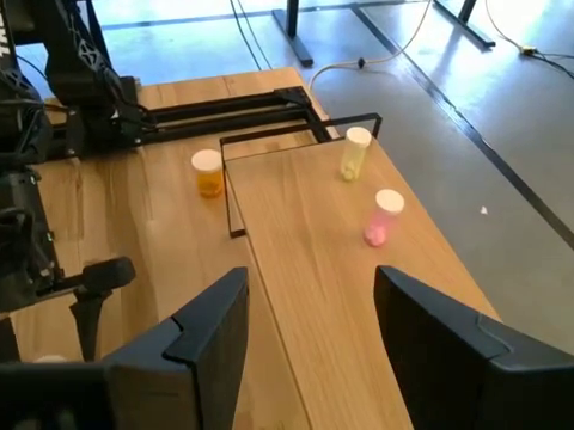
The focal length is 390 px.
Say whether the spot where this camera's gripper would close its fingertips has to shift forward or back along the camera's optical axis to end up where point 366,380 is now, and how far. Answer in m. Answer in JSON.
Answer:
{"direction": "forward", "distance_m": 0.205}

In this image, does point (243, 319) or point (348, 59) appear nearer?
point (243, 319)

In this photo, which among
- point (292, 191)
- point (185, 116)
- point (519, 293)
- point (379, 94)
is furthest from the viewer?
point (379, 94)

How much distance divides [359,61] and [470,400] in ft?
8.78

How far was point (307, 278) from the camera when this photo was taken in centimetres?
36.9

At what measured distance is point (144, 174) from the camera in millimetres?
638

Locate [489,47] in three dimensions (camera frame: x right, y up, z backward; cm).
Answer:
(143.8, 119.2, -276.3)

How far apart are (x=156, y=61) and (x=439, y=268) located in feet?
7.91

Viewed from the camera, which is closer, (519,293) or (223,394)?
(223,394)

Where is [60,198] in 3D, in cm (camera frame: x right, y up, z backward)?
(-35.1, 2.5, -59.6)

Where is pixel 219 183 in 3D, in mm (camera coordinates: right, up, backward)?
(-104, 49, -603)

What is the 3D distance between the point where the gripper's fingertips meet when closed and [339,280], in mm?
268

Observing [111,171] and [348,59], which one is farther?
[348,59]

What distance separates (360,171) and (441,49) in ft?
8.79

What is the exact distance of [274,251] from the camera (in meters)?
0.39

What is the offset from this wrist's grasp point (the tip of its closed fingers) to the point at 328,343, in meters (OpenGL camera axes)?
(0.026, -0.091, -0.222)

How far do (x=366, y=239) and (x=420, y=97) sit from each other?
2.18 m

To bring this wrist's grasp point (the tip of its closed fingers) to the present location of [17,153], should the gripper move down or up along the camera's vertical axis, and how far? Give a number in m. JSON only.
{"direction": "up", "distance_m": 0.070}

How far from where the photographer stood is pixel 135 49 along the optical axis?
2.44 m

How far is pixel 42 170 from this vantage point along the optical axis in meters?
0.63

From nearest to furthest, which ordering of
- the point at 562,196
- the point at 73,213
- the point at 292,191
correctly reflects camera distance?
the point at 292,191, the point at 73,213, the point at 562,196

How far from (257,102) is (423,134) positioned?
5.196 ft

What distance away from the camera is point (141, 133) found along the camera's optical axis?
674 millimetres

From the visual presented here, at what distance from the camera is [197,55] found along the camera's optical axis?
2438mm

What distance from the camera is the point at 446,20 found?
117.45 inches

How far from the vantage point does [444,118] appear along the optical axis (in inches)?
86.79

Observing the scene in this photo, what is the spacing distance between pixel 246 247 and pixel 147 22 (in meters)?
2.69
